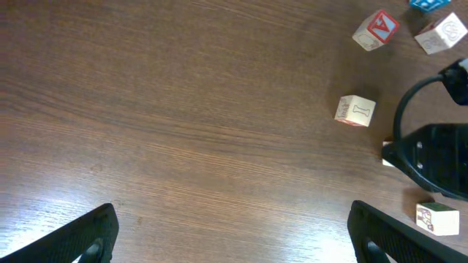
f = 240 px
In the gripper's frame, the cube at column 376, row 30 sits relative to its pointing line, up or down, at 58 millimeters up.
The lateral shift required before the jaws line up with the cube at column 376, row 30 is 166 millimeters right.
